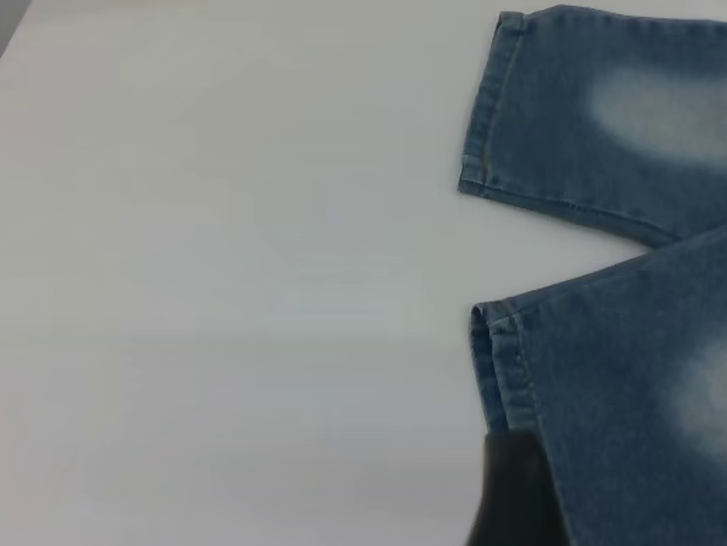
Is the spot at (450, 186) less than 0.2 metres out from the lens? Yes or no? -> No
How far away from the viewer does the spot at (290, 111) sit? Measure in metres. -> Somewhere near 0.63 metres.
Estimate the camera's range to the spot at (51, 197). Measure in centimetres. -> 58 centimetres, roughly.
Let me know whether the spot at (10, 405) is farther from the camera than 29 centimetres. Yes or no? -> Yes
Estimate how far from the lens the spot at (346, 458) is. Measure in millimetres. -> Approximately 458 millimetres.
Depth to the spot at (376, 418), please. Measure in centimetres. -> Roughly 47 centimetres.
